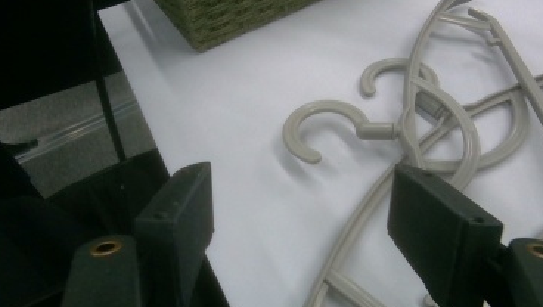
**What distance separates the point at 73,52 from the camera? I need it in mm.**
roughly 1242 mm

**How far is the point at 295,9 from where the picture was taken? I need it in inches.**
roughly 15.2 in

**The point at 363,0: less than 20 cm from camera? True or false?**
false

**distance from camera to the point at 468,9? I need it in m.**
roughly 0.327 m

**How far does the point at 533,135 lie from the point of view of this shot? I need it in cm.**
roughly 23.4 cm

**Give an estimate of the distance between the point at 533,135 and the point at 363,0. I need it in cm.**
roughly 24.2 cm

